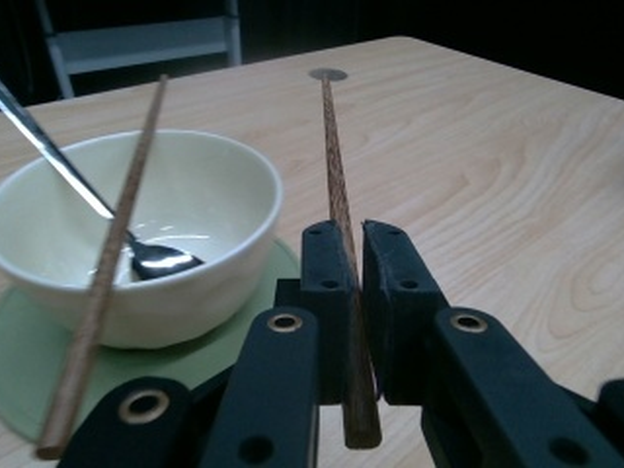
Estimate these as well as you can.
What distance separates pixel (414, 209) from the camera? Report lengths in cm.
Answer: 30.5 centimeters
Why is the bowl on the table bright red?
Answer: The bowl isn't red; it's a creamy white.
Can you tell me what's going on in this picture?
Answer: A black gripper holds one brown chopstick above a light wood-grain table, beside a white bowl that has a metal spoon in it and another chopstick resting across it, with something flat, round and green underneath.
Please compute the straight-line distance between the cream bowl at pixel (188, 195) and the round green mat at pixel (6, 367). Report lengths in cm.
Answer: 11.6 centimeters
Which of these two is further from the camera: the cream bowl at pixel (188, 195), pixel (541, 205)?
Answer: pixel (541, 205)
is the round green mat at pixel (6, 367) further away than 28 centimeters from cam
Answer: nope
